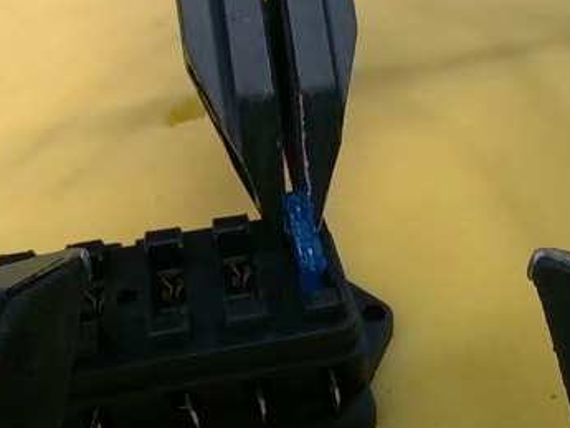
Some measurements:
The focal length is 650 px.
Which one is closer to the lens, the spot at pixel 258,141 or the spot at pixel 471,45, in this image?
It's the spot at pixel 258,141.
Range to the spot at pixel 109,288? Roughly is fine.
5 inches.
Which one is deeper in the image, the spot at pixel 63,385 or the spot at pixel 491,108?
The spot at pixel 491,108 is the more distant one.
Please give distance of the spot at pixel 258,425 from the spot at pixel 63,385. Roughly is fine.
Approximately 2 inches.
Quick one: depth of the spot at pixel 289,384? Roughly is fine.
The camera is 5 inches from the spot at pixel 289,384.
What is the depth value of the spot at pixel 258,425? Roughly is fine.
About 5 inches from the camera.
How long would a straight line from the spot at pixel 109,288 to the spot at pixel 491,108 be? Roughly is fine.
The distance is about 5 inches.
